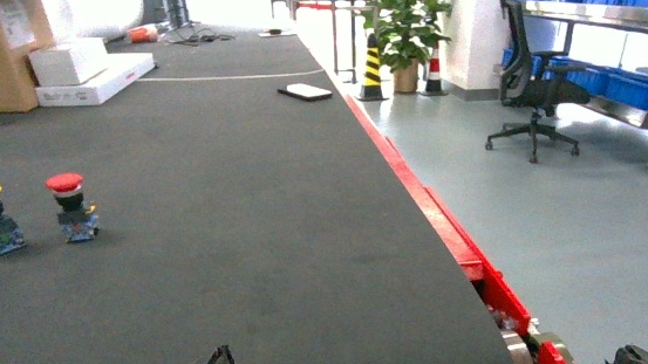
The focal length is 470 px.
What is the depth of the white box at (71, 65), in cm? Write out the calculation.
Actual size ≈ 10.6 cm
Endpoints: (64, 44), (77, 84)
Size in pixels = √((77 - 64)² + (84 - 44)²) = 42 px
Depth = focal length × actual size / size in pixels = 470 × 10.6 / 42 = 118.6 cm
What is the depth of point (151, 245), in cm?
58.6
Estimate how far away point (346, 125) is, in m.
1.046
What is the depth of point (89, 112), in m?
1.129
